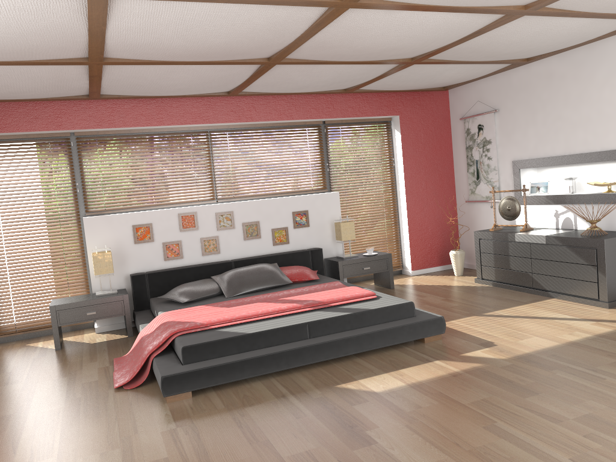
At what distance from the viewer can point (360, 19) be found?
11.6ft

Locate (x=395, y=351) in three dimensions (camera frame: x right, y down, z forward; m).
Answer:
(0.66, 0.91, 4.04)

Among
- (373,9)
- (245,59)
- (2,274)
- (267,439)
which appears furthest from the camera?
(2,274)

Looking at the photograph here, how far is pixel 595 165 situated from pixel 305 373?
3869 mm

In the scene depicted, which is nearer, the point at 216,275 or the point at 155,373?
the point at 155,373

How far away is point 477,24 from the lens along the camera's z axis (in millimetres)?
3938

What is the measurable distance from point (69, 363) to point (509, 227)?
481 cm

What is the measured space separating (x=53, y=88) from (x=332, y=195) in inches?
127

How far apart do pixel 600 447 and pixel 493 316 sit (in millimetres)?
2366

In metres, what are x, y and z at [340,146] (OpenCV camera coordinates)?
(0.41, -1.09, 6.86)

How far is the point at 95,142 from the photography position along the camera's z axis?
576 centimetres

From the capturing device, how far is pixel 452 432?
2683mm

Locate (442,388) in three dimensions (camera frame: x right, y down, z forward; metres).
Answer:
(0.82, 0.96, 3.25)

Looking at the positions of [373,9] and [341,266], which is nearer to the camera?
[373,9]

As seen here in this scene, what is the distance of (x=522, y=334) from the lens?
414cm

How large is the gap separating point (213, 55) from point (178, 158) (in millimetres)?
2235

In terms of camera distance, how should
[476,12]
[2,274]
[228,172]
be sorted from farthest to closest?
1. [228,172]
2. [2,274]
3. [476,12]

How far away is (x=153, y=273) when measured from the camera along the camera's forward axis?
5537 millimetres

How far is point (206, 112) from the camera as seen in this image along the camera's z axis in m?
5.96

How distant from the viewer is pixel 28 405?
3622 mm

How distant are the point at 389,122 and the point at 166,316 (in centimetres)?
406

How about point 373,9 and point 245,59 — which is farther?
point 245,59

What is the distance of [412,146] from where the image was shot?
6.99 metres
